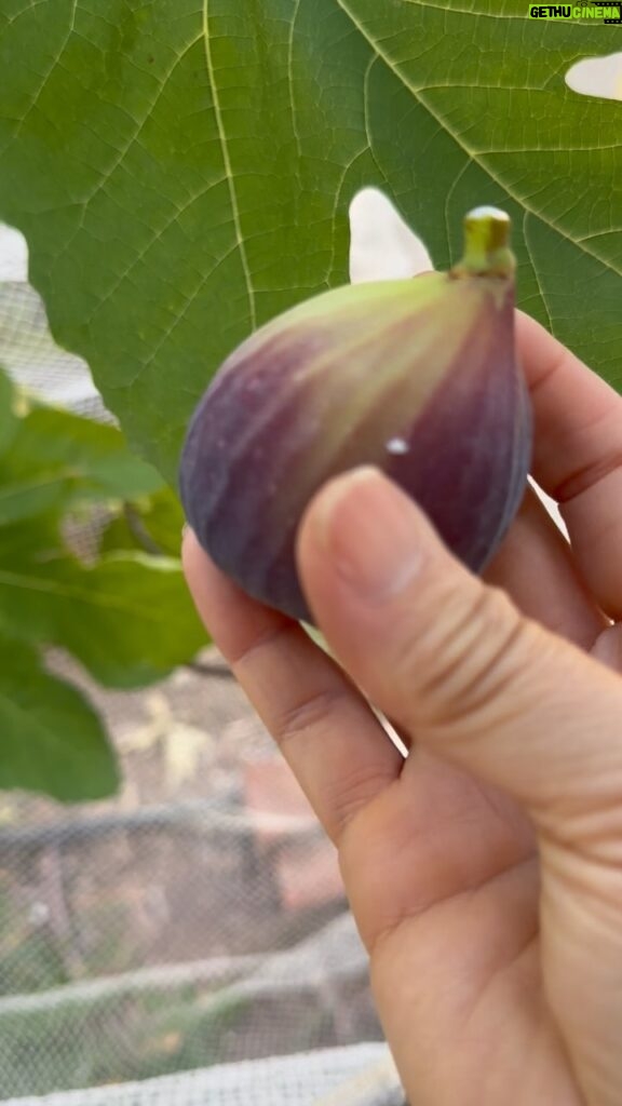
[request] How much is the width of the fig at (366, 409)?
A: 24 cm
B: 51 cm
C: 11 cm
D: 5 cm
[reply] D
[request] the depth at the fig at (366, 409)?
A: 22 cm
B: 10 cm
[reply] A
